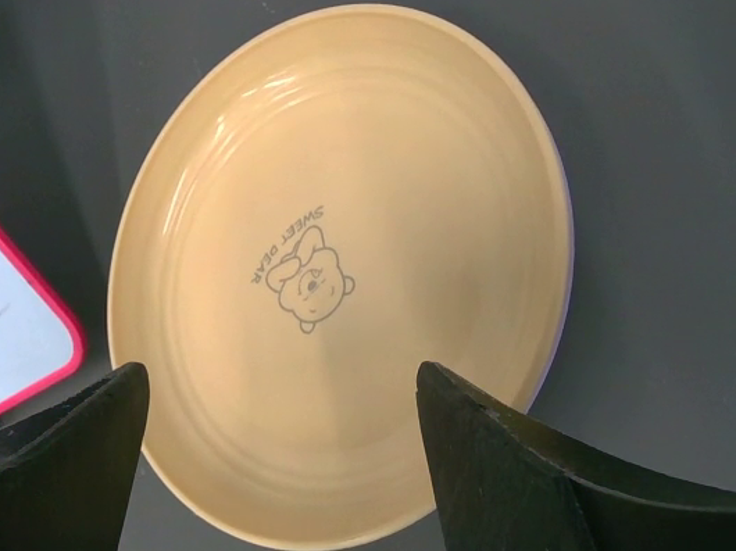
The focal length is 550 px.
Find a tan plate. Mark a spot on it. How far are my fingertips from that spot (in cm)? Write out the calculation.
Where the fingertips would meet: pixel (281, 374), depth ≈ 14.9 cm
Tan plate: pixel (346, 215), depth ≈ 21.6 cm
Forward = object depth - fingertip depth = 21.6 - 14.9 = 6.7 cm
Right of the fingertips ≈ 2.4 cm
Down from the fingertips ≈ -5.4 cm
Distance = √(forward² + right² + down²) = √(6.7² + 2.4² + (-5.4)²) = 8.9 cm
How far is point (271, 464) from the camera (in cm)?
21.2
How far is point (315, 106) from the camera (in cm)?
22.7
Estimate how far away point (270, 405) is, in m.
0.222
